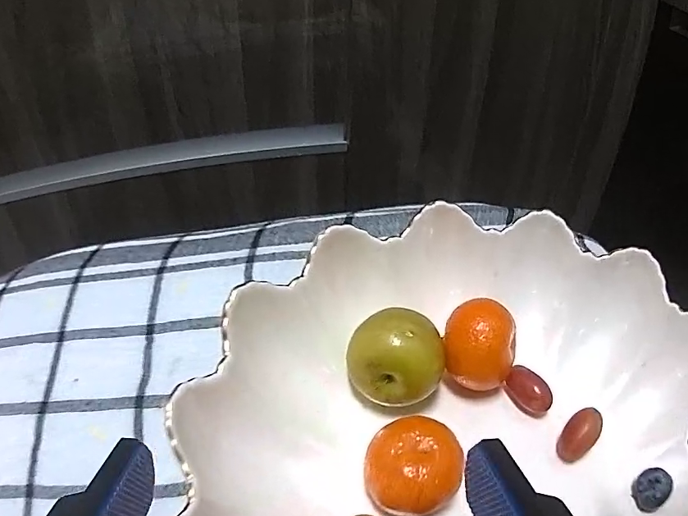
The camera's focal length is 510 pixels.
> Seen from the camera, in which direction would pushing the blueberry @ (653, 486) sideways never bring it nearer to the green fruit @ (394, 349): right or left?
right
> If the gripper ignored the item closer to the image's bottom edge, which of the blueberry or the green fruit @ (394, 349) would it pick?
the green fruit
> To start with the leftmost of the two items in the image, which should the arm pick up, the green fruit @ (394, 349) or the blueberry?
the green fruit
